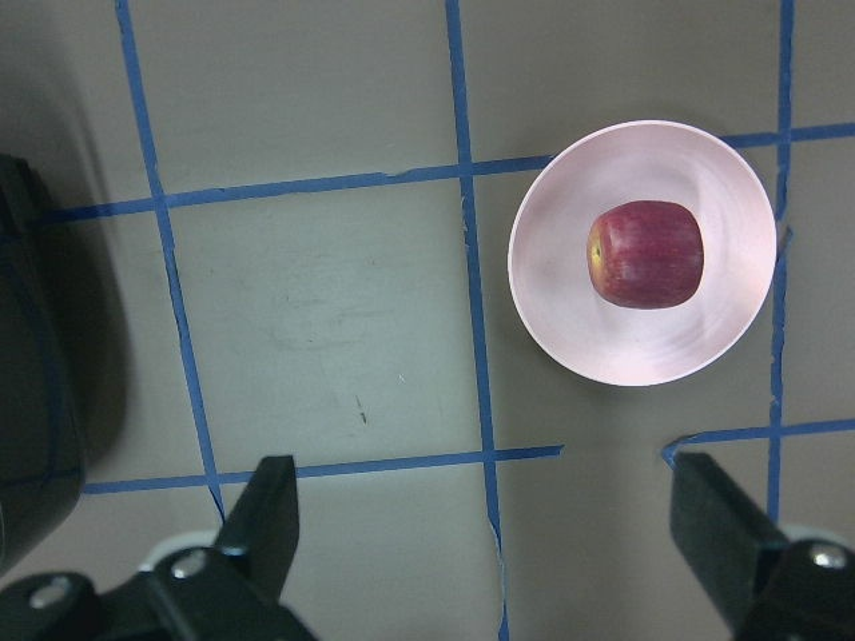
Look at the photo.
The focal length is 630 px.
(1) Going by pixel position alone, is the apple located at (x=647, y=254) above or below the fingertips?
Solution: above
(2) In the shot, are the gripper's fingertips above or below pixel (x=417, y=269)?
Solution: below
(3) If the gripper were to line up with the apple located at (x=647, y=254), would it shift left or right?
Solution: right
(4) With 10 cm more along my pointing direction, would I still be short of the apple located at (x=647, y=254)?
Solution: yep
